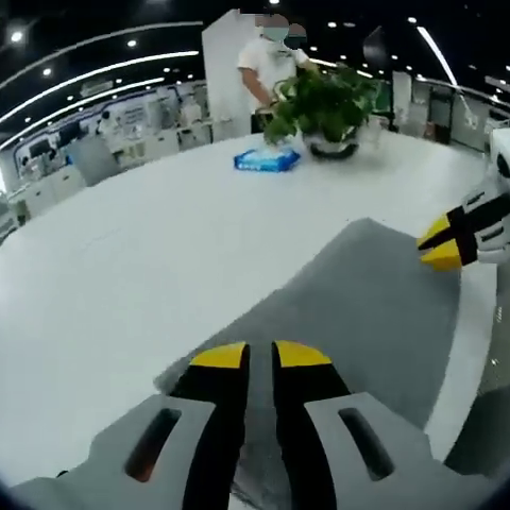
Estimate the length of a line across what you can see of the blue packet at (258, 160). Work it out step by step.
Actual span: about 18.9 cm
Edge pixels: (233, 164), (300, 156)
Span in pixels = sqrt((300 - 233)^2 + (164 - 156)^2) = 67 px
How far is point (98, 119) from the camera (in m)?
3.863
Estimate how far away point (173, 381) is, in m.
0.157
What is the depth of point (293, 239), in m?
0.307
